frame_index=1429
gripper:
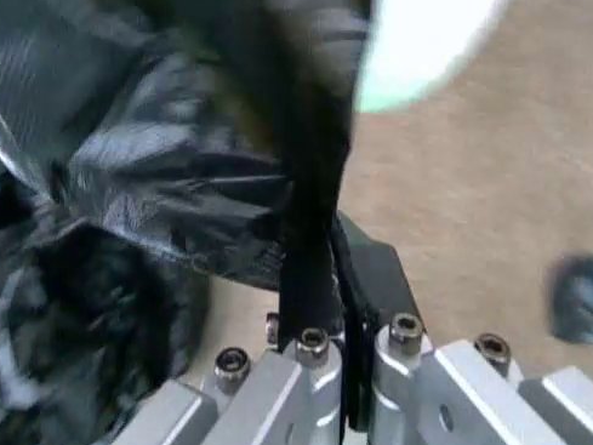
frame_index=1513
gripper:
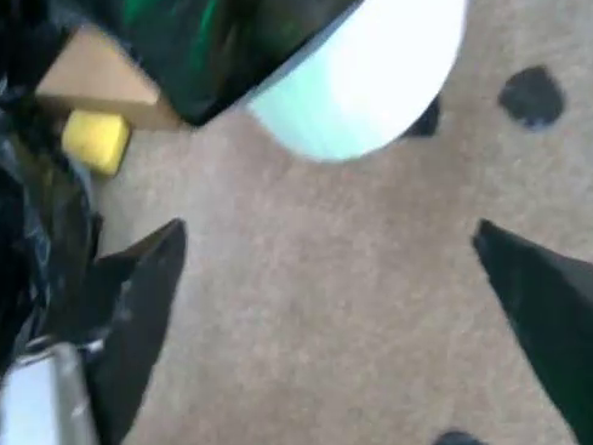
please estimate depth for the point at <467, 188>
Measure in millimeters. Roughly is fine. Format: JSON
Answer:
{"estimate_mm": 452}
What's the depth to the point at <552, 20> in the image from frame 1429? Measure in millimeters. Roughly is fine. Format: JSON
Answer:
{"estimate_mm": 393}
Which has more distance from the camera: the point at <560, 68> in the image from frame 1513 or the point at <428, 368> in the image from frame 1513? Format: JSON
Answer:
{"estimate": "point at <560, 68> in the image from frame 1513"}
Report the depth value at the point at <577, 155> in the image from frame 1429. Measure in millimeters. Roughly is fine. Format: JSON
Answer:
{"estimate_mm": 372}
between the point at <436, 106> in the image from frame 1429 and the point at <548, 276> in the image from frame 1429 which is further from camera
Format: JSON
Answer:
{"estimate": "point at <436, 106> in the image from frame 1429"}
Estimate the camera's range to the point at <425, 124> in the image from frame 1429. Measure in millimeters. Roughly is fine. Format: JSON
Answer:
{"estimate_mm": 456}
